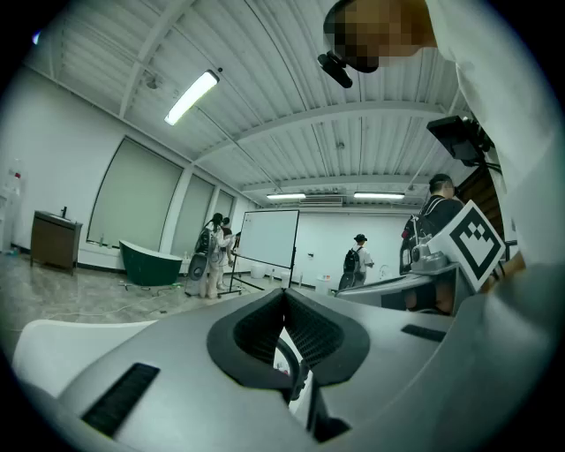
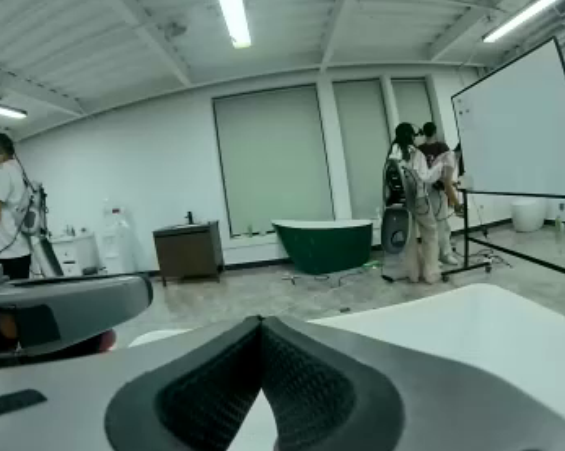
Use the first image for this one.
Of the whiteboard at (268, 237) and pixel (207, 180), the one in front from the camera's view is the whiteboard at (268, 237).
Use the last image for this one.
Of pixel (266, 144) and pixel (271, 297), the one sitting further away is pixel (266, 144).
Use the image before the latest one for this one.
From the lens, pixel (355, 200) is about 17.5 ft away.
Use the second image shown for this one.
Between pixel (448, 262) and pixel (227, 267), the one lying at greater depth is pixel (227, 267).
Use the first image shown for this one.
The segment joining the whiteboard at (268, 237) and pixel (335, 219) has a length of 11.3 ft.
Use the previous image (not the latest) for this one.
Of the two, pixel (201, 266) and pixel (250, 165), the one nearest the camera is pixel (201, 266).
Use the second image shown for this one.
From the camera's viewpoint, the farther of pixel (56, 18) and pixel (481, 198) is pixel (481, 198).
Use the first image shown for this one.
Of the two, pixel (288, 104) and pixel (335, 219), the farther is pixel (335, 219).
